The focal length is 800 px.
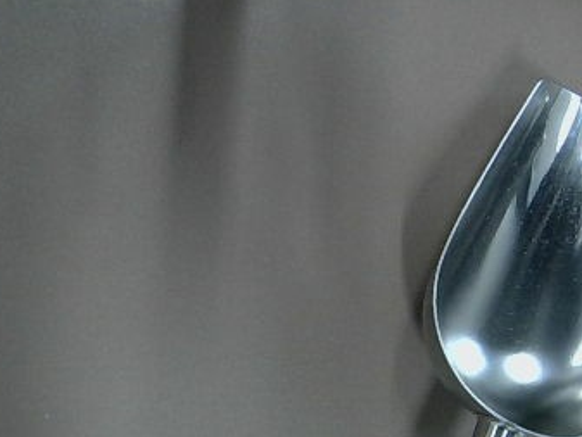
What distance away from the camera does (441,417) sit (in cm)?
34.6

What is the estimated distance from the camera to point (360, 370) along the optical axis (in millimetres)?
340

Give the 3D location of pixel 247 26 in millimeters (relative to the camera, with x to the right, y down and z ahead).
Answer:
(-18, -79, 337)

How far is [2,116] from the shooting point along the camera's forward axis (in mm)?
316

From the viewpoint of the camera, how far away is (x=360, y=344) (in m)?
0.34

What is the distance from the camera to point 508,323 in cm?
32.8

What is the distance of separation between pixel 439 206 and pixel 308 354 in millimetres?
85

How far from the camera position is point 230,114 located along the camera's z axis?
33.4cm

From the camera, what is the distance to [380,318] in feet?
1.12

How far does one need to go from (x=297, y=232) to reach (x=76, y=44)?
0.12m

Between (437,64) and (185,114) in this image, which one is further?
(437,64)

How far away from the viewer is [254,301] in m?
0.33

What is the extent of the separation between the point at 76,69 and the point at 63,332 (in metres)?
0.11

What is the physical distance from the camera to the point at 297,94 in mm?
339

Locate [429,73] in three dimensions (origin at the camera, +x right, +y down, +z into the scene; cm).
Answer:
(5.8, -6.1, 35.0)

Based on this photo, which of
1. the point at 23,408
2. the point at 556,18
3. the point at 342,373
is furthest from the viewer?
the point at 556,18

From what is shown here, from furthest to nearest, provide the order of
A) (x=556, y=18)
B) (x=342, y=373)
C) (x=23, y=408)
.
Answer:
(x=556, y=18)
(x=342, y=373)
(x=23, y=408)

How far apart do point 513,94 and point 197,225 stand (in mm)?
147

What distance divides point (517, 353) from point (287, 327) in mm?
93

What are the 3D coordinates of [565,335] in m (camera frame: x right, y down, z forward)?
(0.110, 0.048, 0.329)

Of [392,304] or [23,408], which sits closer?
[23,408]

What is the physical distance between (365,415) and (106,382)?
111 mm

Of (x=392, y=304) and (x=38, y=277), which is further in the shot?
(x=392, y=304)
